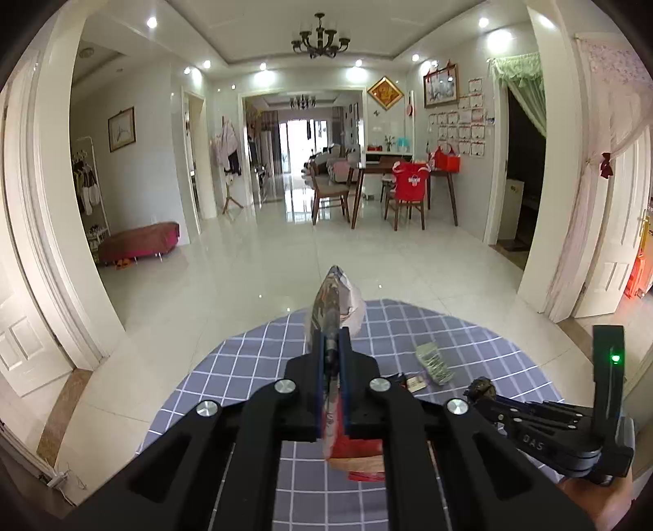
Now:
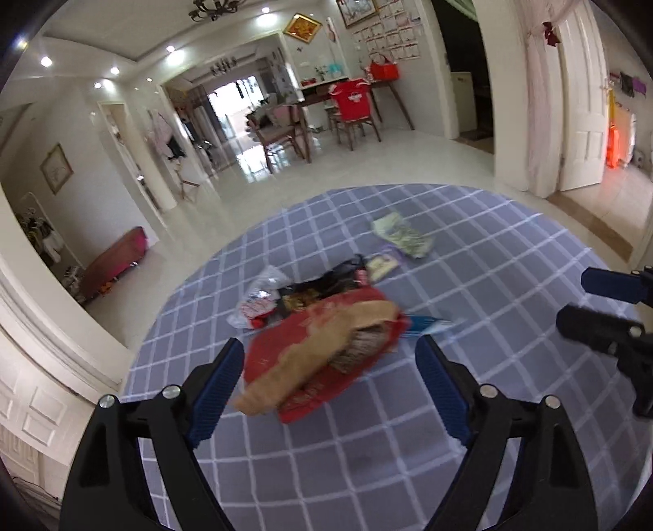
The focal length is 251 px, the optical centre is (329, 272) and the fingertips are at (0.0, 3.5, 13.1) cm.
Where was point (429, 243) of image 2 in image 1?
[450, 375]
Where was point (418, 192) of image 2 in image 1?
[454, 327]
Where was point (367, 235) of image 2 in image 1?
[409, 355]
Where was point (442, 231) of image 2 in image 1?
[462, 367]
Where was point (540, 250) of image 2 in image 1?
[524, 397]
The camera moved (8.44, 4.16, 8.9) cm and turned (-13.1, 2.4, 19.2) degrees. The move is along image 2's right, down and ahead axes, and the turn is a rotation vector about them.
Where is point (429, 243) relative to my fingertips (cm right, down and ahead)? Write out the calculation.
In image 1: (450, 375)
Lens distortion: too large to triangulate
Estimated depth ≈ 24.0 cm
Right of the camera ≈ 10.2 cm
Down from the camera ≈ -3.0 cm
Offset = (right, down, depth) - fingertips = (10.2, -3.0, 24.0) - (0.0, 3.5, 13.1) = (10.2, -6.5, 10.9) cm
Between the fingers? no
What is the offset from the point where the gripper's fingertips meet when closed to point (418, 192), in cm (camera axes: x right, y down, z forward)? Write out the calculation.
In image 1: (454, 327)
Lens distortion: too large to triangulate
Estimated depth ≈ 31.8 cm
Right of the camera ≈ 12.3 cm
Down from the camera ≈ -10.9 cm
Offset = (right, down, depth) - fingertips = (12.3, -10.9, 31.8) - (0.0, 3.5, 13.1) = (12.3, -14.4, 18.7) cm
Between the fingers? no
